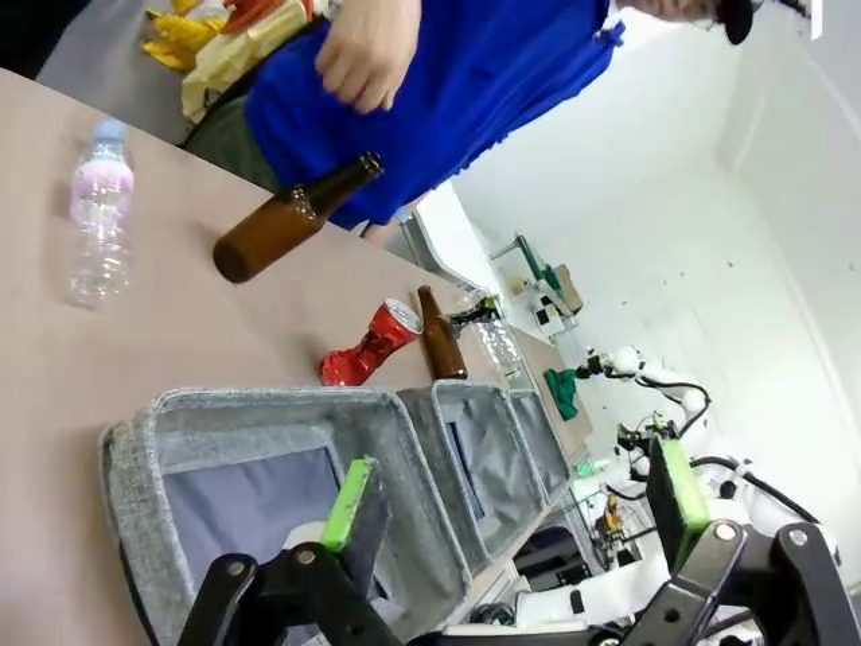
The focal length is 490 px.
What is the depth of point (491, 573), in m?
0.69
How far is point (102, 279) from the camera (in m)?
0.32
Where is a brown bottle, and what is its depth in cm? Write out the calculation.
Location: (297, 211)
Opposite edges: (283, 192), (313, 234)
Apparent span = √((313 − 283)² + (234 − 192)²) = 52 px
Actual span ≈ 4.8 cm
Distance = focal length × actual span / apparent span = 490 × 4.8 / 52 = 45.2 cm
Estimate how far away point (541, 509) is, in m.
0.71
